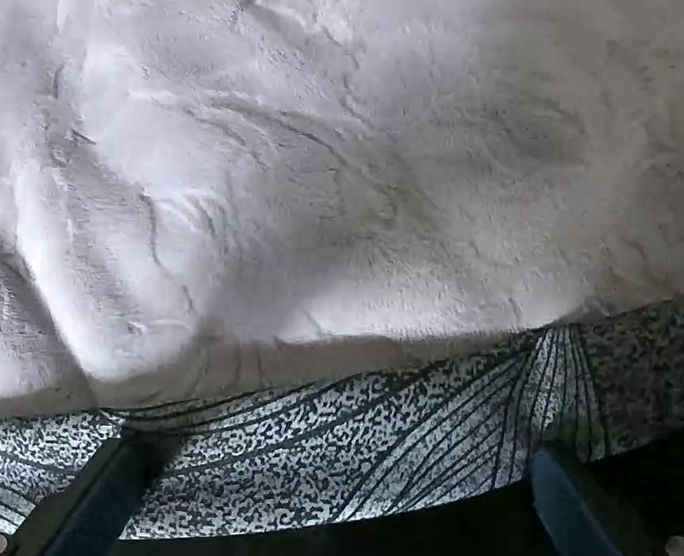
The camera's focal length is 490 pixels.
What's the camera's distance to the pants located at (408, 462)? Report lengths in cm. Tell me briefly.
Around 10.4 centimeters.

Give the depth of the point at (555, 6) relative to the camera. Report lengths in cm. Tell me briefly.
Maybe 10.4 centimeters.

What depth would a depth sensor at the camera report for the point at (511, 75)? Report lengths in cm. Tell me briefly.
10.5 centimeters or so.

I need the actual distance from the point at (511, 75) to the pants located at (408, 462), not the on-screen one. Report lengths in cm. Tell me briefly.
Roughly 9.4 centimeters in a straight line.

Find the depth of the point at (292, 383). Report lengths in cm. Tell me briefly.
About 10.7 centimeters.

